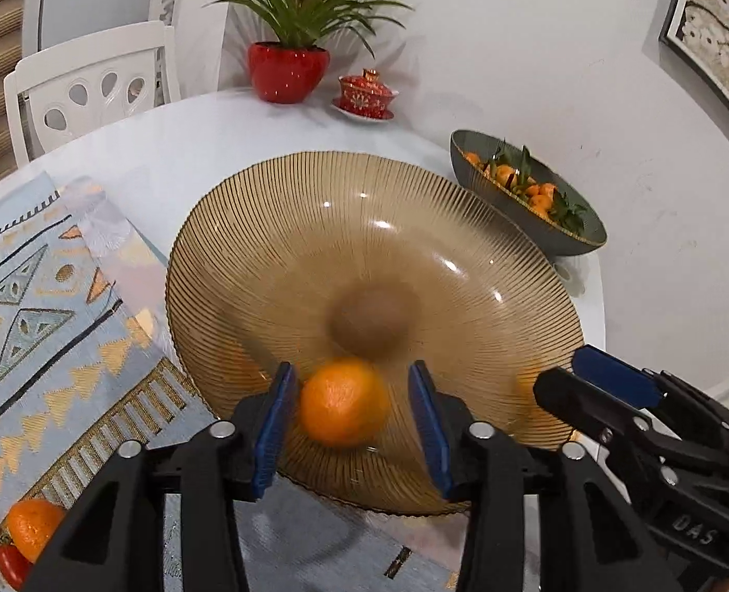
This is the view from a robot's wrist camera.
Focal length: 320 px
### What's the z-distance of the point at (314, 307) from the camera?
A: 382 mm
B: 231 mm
B

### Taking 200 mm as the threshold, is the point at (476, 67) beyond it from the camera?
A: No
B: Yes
B

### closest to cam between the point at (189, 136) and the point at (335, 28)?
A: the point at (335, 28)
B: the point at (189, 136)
B

